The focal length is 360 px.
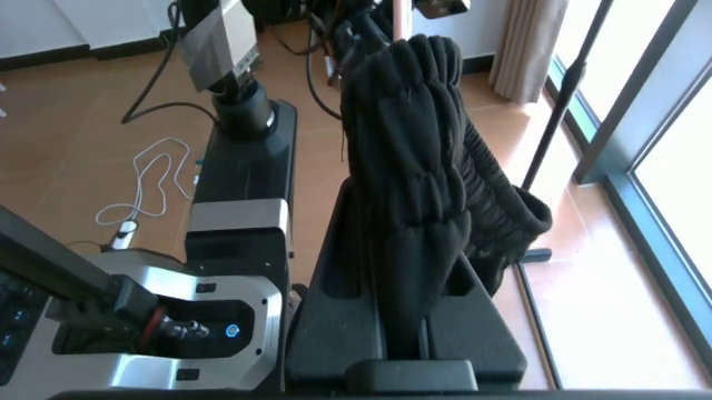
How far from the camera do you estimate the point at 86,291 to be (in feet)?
1.037

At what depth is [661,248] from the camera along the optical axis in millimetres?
1187

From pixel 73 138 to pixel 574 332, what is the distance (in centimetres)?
261.1

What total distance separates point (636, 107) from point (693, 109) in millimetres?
161

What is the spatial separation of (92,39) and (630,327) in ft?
10.683

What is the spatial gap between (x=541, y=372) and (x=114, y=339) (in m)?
1.129

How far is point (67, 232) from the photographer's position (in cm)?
165.5

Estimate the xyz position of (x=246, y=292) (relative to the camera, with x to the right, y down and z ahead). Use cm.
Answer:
(-14.0, 12.1, 46.9)

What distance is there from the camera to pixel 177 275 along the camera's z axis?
47.0 cm

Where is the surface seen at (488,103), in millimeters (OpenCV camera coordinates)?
(692, -496, 1837)

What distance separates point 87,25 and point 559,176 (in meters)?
2.899

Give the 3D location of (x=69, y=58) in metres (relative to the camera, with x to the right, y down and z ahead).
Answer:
(-2.041, -1.023, 2.540)

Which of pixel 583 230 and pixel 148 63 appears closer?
pixel 583 230

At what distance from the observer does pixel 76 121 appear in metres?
2.141

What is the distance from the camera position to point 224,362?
0.421 meters

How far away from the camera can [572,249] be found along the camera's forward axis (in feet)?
4.121

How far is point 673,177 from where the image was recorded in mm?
1243

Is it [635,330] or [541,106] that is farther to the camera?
[541,106]

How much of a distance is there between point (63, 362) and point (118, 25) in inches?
104.24

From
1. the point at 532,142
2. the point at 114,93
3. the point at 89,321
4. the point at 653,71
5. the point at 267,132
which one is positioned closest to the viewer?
the point at 89,321

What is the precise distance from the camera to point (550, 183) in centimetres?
141.6

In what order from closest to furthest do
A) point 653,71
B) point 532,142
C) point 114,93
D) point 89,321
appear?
point 89,321
point 653,71
point 532,142
point 114,93

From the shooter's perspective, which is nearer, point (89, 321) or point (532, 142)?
point (89, 321)
